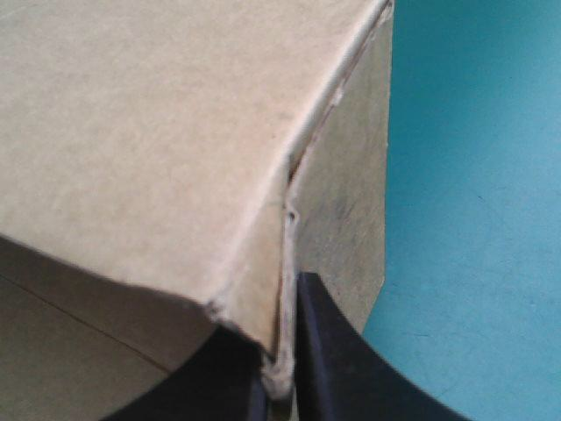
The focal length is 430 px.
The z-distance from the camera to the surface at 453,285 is 241 mm.
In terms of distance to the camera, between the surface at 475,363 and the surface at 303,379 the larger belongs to the surface at 475,363.
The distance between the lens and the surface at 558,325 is 217 mm.
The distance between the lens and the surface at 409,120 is 310 mm.
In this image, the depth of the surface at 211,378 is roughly 70 mm.
